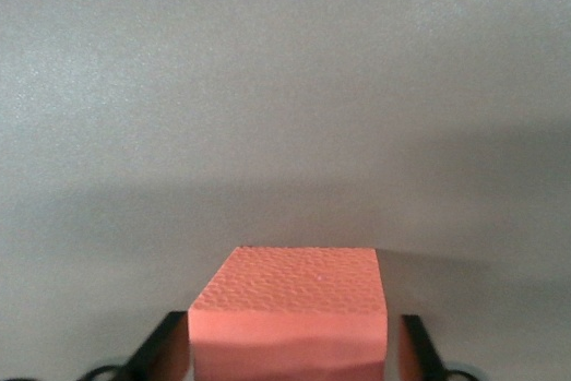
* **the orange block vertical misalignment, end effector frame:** 2.5 cm up
